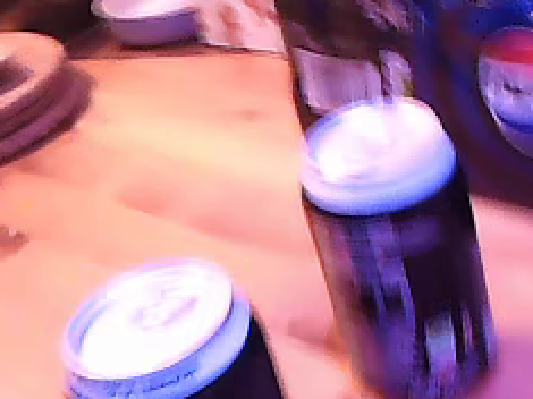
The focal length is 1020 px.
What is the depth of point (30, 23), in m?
0.853
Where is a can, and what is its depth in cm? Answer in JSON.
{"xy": [384, 187], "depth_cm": 37.0}
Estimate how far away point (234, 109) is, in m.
0.708
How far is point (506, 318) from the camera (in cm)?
46.9
